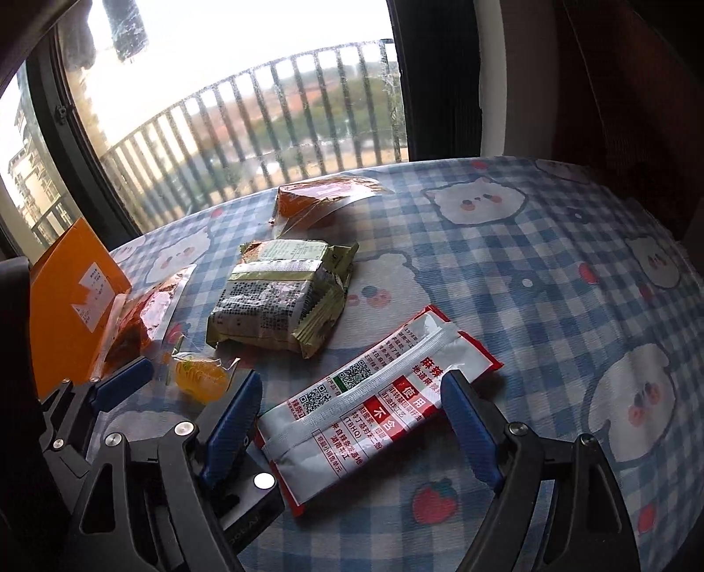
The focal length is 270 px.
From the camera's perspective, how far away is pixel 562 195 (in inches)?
8.74

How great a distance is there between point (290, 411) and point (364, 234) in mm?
155

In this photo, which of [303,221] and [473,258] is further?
[303,221]

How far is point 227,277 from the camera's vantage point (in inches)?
8.83

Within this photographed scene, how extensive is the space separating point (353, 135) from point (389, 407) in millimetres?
1988

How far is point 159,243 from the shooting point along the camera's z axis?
31.0 cm

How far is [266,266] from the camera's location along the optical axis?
0.177 metres

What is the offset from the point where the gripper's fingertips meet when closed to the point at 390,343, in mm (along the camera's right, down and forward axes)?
(21, -14, 18)

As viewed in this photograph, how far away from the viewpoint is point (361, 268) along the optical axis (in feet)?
0.658

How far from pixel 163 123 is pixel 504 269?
2.321 m

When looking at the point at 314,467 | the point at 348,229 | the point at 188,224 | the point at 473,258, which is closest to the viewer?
the point at 314,467

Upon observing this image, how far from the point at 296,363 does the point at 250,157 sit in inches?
80.96

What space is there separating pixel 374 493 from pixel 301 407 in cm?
5.8

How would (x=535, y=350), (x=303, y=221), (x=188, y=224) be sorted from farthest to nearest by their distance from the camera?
(x=188, y=224)
(x=303, y=221)
(x=535, y=350)

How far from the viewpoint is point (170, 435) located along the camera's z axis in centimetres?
6.4

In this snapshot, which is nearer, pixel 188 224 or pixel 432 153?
pixel 188 224

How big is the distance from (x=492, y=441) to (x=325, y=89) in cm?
196.2

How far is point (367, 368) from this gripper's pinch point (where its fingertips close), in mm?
13

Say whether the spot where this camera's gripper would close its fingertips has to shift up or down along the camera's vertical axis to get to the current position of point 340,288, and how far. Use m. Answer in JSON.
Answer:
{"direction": "up", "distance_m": 0.045}

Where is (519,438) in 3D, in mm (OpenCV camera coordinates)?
(49, 40, 60)

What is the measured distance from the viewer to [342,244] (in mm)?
222

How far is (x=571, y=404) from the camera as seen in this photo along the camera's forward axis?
0.107 m

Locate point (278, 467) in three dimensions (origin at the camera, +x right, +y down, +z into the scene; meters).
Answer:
(-0.035, 0.079, 0.109)

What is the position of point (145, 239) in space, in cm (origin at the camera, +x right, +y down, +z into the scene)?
(-33.2, -10.1, 33.8)

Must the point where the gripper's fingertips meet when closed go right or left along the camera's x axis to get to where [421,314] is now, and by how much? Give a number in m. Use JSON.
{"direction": "right", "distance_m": 0.041}

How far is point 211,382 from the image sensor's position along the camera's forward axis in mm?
138

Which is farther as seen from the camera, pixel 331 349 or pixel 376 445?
pixel 331 349
